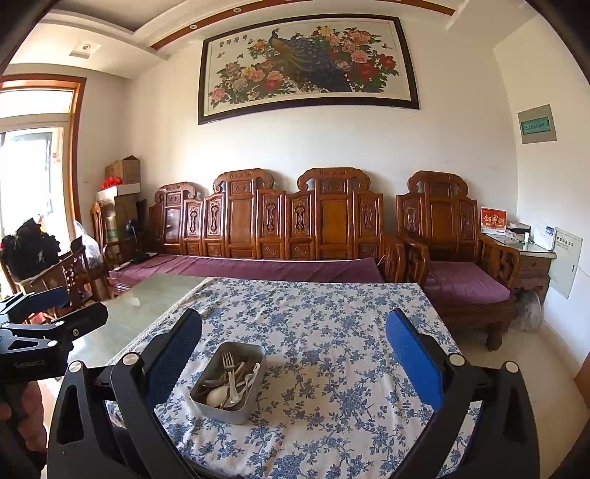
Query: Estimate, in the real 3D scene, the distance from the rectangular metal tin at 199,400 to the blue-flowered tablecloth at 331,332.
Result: around 425 mm
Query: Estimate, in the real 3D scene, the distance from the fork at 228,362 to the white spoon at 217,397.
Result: around 129 mm
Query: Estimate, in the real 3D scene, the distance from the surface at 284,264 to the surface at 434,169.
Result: around 1343 mm
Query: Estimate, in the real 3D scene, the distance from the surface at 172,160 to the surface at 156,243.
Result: around 820 mm
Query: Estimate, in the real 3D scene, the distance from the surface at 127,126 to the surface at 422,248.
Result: around 3056 mm
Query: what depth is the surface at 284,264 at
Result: around 1534 mm
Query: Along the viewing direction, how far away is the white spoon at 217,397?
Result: around 379 mm
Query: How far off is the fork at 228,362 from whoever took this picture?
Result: around 506 mm
